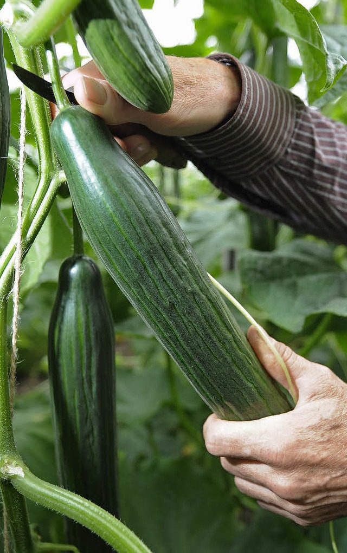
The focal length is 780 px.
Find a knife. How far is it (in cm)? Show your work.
Position in the image: (122, 130)
Endpoints: (12, 67), (186, 161)
Span in the image = √((186 - 12)² + (161 - 67)²) = 198 px
True span ≈ 16.6 cm
Depth = focal length · true span / span in the image = 780 · 16.6 / 198 = 65.4 cm
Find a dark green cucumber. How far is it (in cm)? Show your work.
Position in the image: (160, 270)
Endpoints: (58, 115), (256, 418)
Span in the image = √((256 - 58)² + (418 - 115)²) = 362 px
True span ≈ 24.9 cm
Depth = focal length · true span / span in the image = 780 · 24.9 / 362 = 53.7 cm
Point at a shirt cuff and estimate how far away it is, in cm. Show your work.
Position in the image: (248, 127)
Endpoints: (219, 172), (276, 84)
Span in the image = √((276 - 219)² + (172 - 84)²) = 105 px
True span ≈ 9.7 cm
Depth = focal length · true span / span in the image = 780 · 9.7 / 105 = 72.1 cm
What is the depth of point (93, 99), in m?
0.54
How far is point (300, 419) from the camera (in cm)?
59.1
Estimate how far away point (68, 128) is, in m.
0.52
